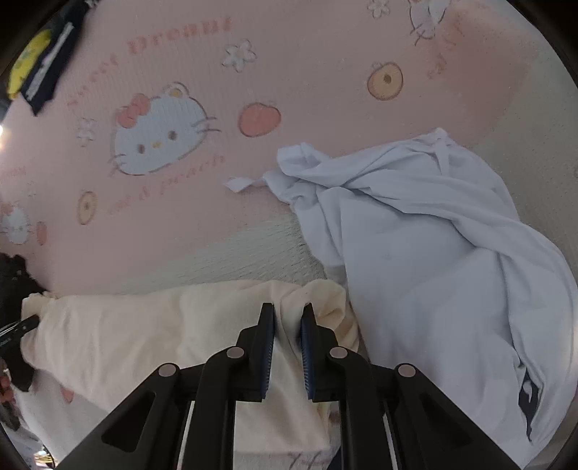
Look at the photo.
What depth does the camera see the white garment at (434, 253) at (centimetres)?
Approx. 14 centimetres
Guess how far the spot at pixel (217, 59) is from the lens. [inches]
Approx. 9 inches
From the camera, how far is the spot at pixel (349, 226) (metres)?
Approx. 0.18 metres
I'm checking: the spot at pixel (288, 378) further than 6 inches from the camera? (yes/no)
No
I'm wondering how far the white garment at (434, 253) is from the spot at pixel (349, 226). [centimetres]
Approx. 7 centimetres
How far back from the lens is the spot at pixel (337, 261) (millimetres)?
Approx. 173 millimetres
